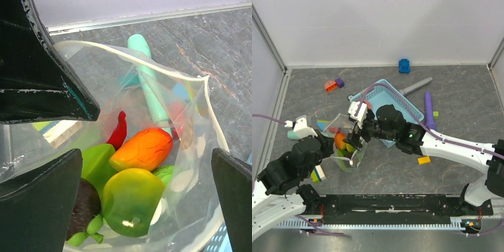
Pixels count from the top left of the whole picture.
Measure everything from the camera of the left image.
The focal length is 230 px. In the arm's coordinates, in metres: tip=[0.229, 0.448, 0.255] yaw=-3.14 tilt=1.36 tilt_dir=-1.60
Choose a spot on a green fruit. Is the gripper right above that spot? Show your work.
Green fruit: pixel (132, 200)
Where the gripper would land: (135, 186)
Gap right in the picture: about -0.002 m
Gap up in the picture: about -0.014 m
Picture right, in the arm's axes = (cos(yaw), sin(yaw)) = (cos(-3.14), sin(-3.14)) = (-1.000, -0.002)
Picture up, in the arm's axes = (-sin(yaw), cos(yaw)) = (0.002, -1.000)
Move = gap right * picture right + gap up * picture up = -0.002 * (-1.000, -0.002) + (-0.014) * (0.002, -1.000) = (0.002, 0.014) m
Target = tip + move = (0.229, 0.448) + (0.002, 0.014) = (0.231, 0.462) m
Length of the move = sqrt(0.002^2 + 0.014^2) = 0.014 m
Lined up (within 0.02 m)? 0.014 < 0.02, so yes
